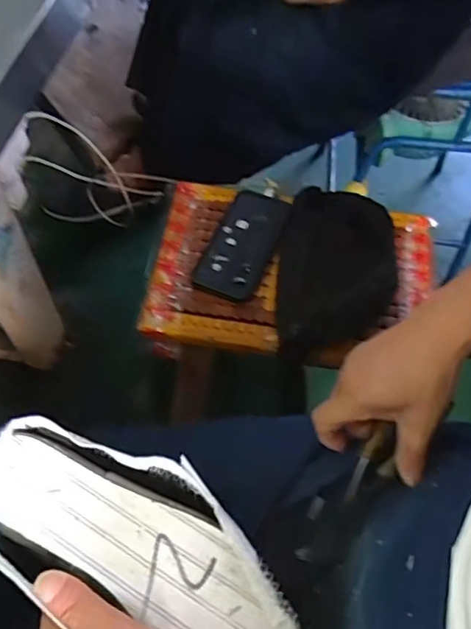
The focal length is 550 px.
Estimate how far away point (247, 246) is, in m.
0.702
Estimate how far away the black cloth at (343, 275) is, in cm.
68.9
